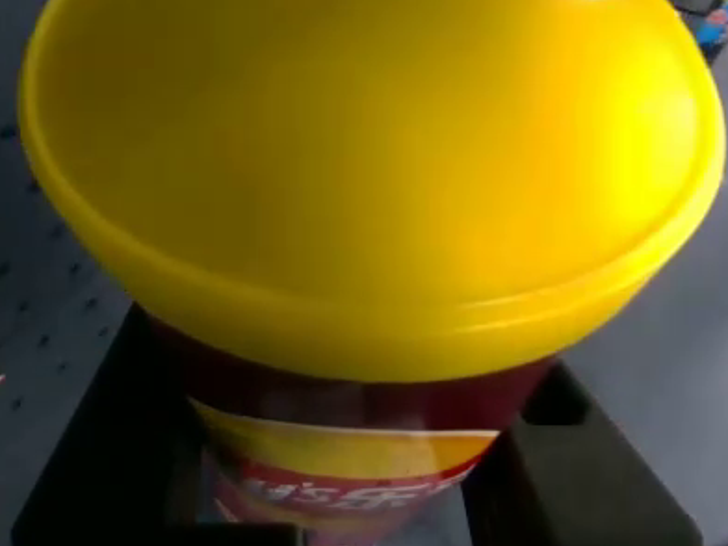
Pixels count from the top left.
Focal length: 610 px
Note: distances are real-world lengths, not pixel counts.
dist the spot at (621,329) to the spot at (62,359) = 0.27 m.
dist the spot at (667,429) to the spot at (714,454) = 0.02 m.
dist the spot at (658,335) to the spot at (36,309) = 0.29 m.
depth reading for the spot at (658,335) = 0.31 m.
